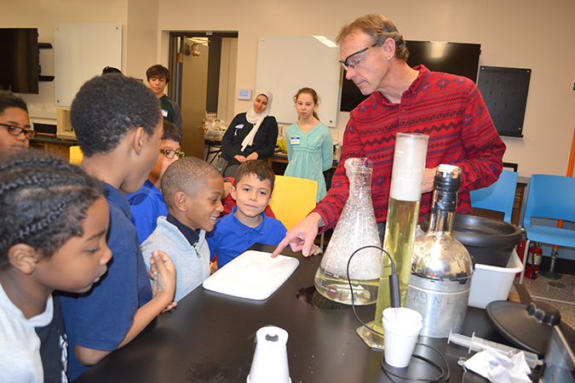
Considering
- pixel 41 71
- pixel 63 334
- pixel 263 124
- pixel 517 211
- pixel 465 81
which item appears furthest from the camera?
pixel 41 71

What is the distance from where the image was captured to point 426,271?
701 mm

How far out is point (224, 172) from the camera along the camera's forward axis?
4.00 meters

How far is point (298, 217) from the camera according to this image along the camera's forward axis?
7.36 feet

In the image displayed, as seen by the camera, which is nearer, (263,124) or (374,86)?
(374,86)

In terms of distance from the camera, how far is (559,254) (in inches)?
149

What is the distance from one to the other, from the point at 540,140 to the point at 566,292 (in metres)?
1.54

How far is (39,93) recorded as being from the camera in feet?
17.2

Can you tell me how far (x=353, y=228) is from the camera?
0.85 metres

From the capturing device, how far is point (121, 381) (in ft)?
1.82

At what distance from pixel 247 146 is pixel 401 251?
345 centimetres

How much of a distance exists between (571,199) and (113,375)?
3666mm

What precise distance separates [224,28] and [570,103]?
377cm

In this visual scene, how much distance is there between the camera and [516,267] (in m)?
0.79

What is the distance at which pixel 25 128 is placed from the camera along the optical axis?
5.94ft

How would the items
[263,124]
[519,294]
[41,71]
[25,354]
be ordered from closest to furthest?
[25,354], [519,294], [263,124], [41,71]

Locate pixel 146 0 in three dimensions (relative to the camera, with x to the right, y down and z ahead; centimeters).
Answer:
(-173, -234, 493)

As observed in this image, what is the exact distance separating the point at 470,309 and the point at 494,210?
272 centimetres

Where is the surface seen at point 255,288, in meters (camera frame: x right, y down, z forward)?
(-0.07, 0.20, 0.84)

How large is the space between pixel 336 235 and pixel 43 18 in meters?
5.83

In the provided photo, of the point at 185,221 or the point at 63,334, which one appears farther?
the point at 185,221

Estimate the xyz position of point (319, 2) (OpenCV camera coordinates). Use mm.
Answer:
(348, -2093, 4449)
